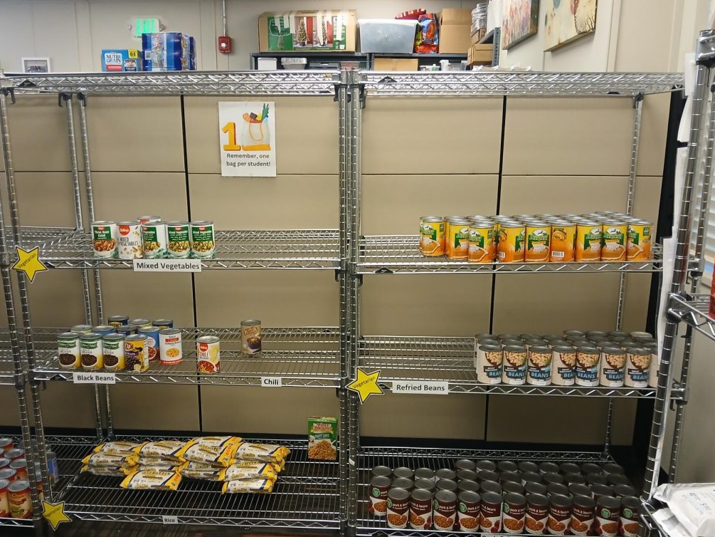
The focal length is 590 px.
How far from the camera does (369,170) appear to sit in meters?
2.56

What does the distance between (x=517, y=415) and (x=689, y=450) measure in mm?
684

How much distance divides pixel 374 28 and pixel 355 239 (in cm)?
411

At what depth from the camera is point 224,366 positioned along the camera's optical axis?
245 cm

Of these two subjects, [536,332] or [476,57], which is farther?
[476,57]

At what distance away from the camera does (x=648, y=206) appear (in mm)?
2554

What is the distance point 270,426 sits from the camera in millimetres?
2787

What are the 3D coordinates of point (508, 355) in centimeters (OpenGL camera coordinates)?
(52, -30, -203)

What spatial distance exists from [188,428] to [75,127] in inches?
58.2

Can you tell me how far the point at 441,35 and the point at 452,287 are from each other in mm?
3950

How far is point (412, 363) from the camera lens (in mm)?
2464

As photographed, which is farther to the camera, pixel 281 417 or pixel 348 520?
pixel 281 417

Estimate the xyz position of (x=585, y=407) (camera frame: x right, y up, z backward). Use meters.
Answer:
(1.04, -0.64, -2.73)

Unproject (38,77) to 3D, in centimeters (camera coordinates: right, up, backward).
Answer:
(-114, 68, -208)

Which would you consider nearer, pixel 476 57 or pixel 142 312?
pixel 142 312

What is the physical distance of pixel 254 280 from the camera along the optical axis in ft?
8.73

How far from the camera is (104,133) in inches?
101

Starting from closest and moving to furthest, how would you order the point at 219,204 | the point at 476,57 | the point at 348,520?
the point at 348,520 → the point at 219,204 → the point at 476,57

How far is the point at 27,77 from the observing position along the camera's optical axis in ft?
6.77

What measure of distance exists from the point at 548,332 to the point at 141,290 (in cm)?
187

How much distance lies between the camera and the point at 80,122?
2553mm

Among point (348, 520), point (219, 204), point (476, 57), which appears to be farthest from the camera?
point (476, 57)

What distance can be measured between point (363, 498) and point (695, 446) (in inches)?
52.7
